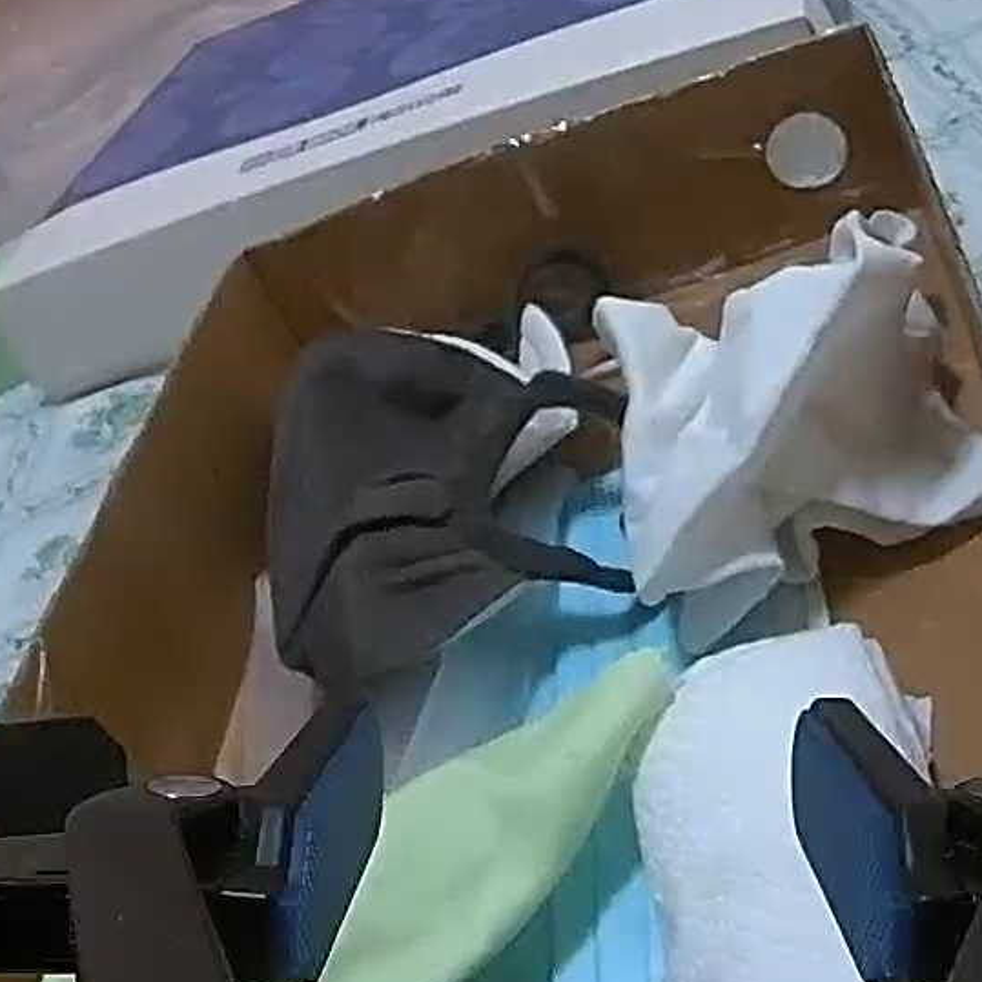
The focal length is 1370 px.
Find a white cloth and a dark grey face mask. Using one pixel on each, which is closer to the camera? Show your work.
White cloth: pixel (767, 436), depth ≈ 27.0 cm
Dark grey face mask: pixel (392, 552), depth ≈ 30.8 cm
Comparison: 27.0 < 30.8
Closer: white cloth
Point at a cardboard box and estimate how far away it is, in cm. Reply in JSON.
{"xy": [585, 10], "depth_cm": 51.4}
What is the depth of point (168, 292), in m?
0.52
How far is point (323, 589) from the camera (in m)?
0.31
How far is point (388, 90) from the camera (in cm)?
53.3
